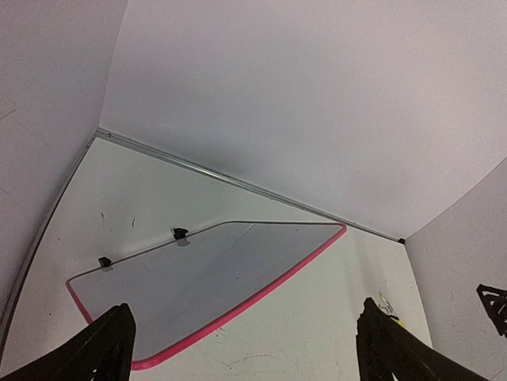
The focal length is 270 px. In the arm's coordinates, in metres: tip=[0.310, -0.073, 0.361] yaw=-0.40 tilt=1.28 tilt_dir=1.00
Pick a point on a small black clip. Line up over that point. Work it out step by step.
Small black clip: pixel (104, 261)
Spot straight below the gripper: (172, 355)
Gap right in the image ≈ -0.078 m
Gap up in the image ≈ 0.162 m
Image right, in the arm's axes = (cos(yaw), sin(yaw)) = (cos(-0.40), sin(-0.40)) = (0.921, -0.389)
Image up, in the arm's axes = (-sin(yaw), cos(yaw)) = (0.389, 0.921)
Move = gap right · image right + gap up · image up = -0.078 · (0.921, -0.389) + 0.162 · (0.389, 0.921) = (-0.009, 0.180) m
New position = tip + move = (0.310, -0.073) + (-0.009, 0.180) = (0.301, 0.107) m
Distance to move = √((-0.009)² + 0.180²) = 0.180 m
Already lined up (within 0.02 m)? 0.180 ≥ 0.02, so no
